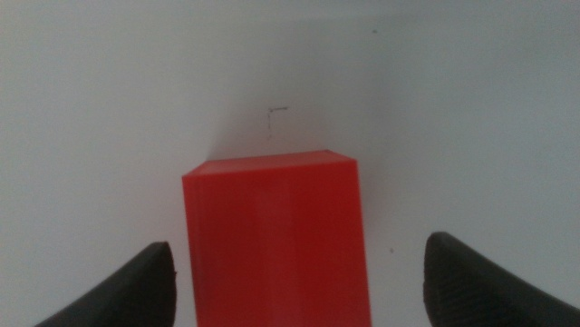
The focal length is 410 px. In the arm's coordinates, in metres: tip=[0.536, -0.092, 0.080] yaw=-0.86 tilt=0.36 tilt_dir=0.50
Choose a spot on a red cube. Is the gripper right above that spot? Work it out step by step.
Red cube: pixel (274, 238)
Going straight down, the gripper lands at: (307, 264)
Error right in the image ≈ -0.009 m
Error up in the image ≈ 0.009 m
Image right, in the arm's axes = (cos(yaw), sin(yaw)) = (cos(-0.86), sin(-0.86)) = (0.652, -0.758)
Image up, in the arm's axes = (-sin(yaw), cos(yaw)) = (0.758, 0.652)
Move = error right × image right + error up × image up = -0.009 × (0.652, -0.758) + 0.009 × (0.758, 0.652) = (0.001, 0.013) m
Target = tip + move = (0.536, -0.092) + (0.001, 0.013) = (0.537, -0.079) m
Distance to move = √(0.001² + 0.013²) = 0.013 m
Lined up (within 0.02 m)? 0.013 < 0.02, so yes
